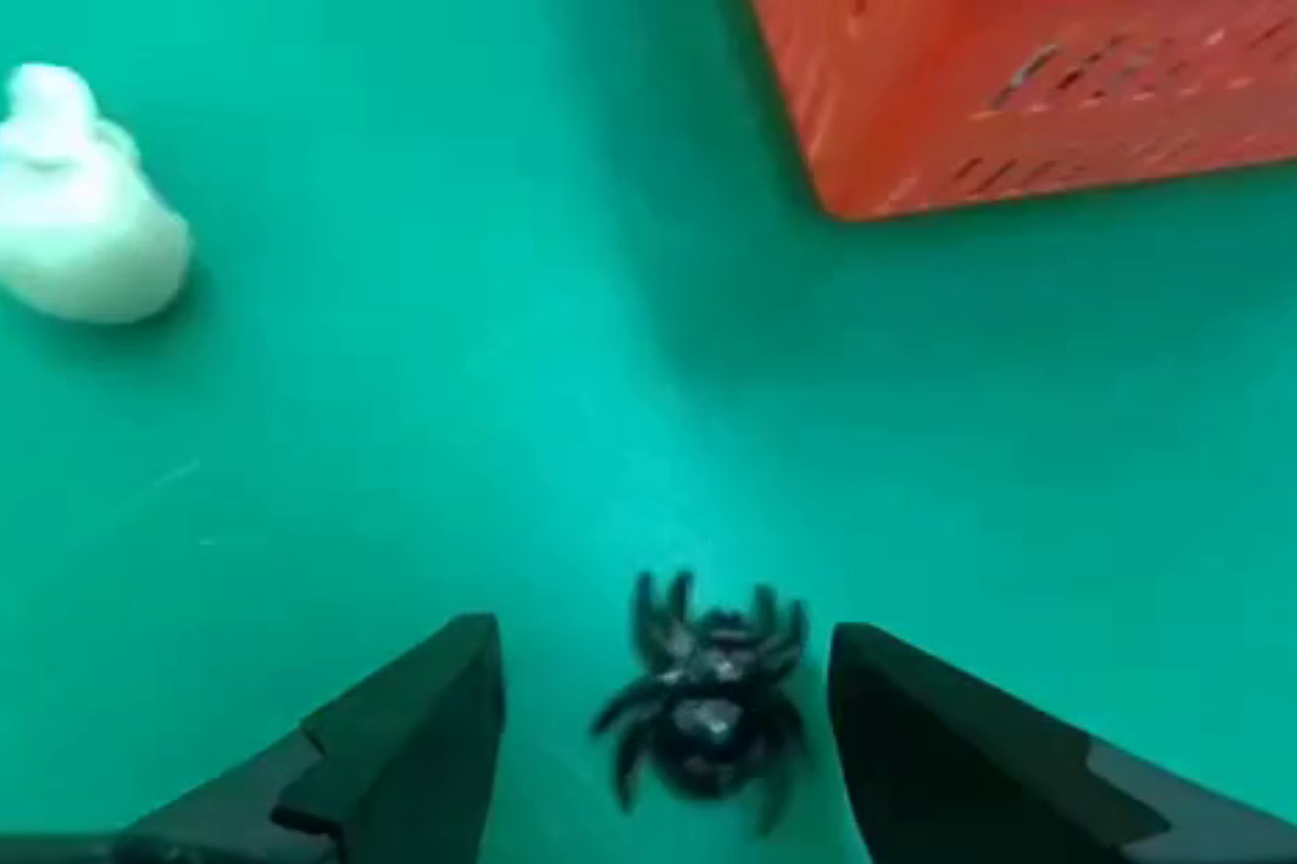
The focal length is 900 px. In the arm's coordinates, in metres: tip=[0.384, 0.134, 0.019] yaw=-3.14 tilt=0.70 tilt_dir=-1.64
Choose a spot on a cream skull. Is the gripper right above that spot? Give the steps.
Cream skull: pixel (81, 206)
Where the gripper would land: (664, 666)
Error right in the picture ≈ -0.071 m
Error up in the picture ≈ 0.049 m
Picture right, in the arm's axes = (cos(yaw), sin(yaw)) = (cos(-3.14), sin(-3.14)) = (-1.000, -0.002)
Picture up, in the arm's axes = (-sin(yaw), cos(yaw)) = (0.002, -1.000)
Move = error right * picture right + error up * picture up = -0.071 * (-1.000, -0.002) + 0.049 * (0.002, -1.000) = (0.071, -0.049) m
Target = tip + move = (0.384, 0.134) + (0.071, -0.049) = (0.455, 0.085) m
Distance to move = sqrt(0.071^2 + (-0.049)^2) = 0.086 m
Lined up (within 0.02 m)? 0.086 >= 0.02, so no
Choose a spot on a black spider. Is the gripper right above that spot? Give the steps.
Black spider: pixel (709, 698)
Where the gripper would land: (664, 666)
Error right in the picture ≈ 0.006 m
Error up in the picture ≈ -0.004 m
Picture right, in the arm's axes = (cos(yaw), sin(yaw)) = (cos(-3.14), sin(-3.14)) = (-1.000, -0.002)
Picture up, in the arm's axes = (-sin(yaw), cos(yaw)) = (0.002, -1.000)
Move = error right * picture right + error up * picture up = 0.006 * (-1.000, -0.002) + (-0.004) * (0.002, -1.000) = (-0.006, 0.004) m
Target = tip + move = (0.384, 0.134) + (-0.006, 0.004) = (0.378, 0.138) m
Distance to move = sqrt((-0.006)^2 + 0.004^2) = 0.007 m
Lined up (within 0.02 m)? 0.007 < 0.02, so yes
